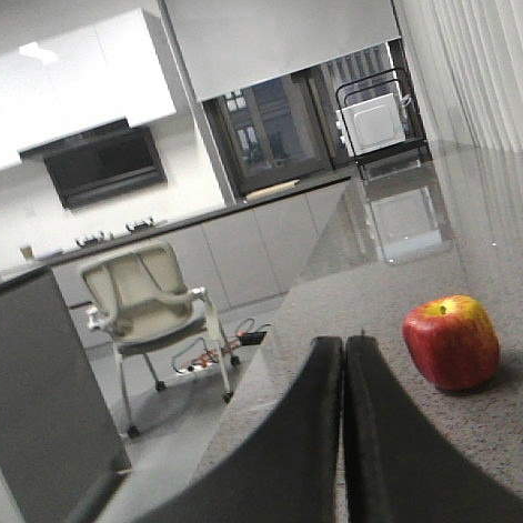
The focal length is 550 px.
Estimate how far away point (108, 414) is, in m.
2.32
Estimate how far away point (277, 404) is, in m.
0.10
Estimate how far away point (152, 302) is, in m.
2.65
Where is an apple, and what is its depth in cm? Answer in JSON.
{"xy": [452, 342], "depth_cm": 40.5}
